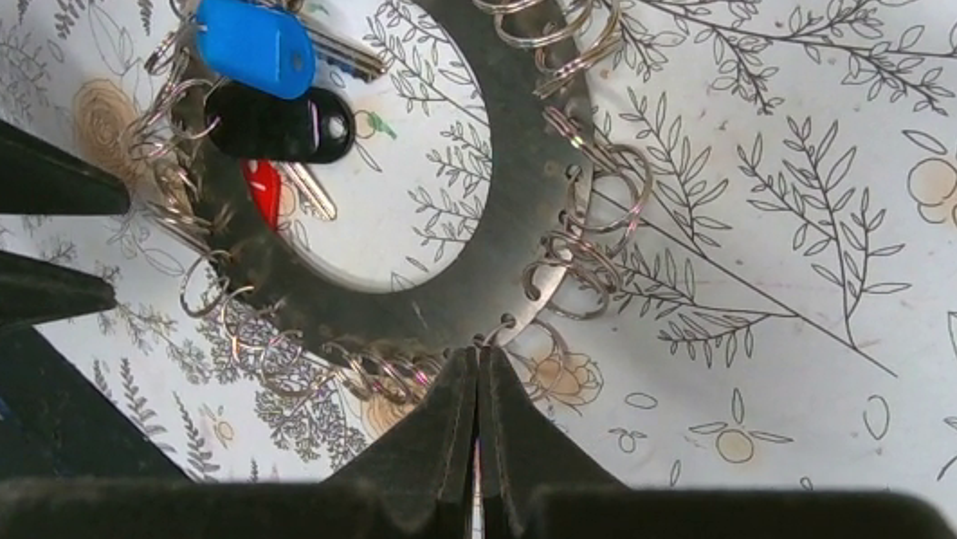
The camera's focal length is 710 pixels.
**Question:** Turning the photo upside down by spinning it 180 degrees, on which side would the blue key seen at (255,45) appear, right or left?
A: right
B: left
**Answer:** A: right

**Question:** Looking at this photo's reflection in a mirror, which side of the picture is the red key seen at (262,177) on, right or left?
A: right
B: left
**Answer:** A: right

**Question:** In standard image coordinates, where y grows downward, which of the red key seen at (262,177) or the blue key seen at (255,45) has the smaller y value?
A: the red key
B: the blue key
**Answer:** B: the blue key

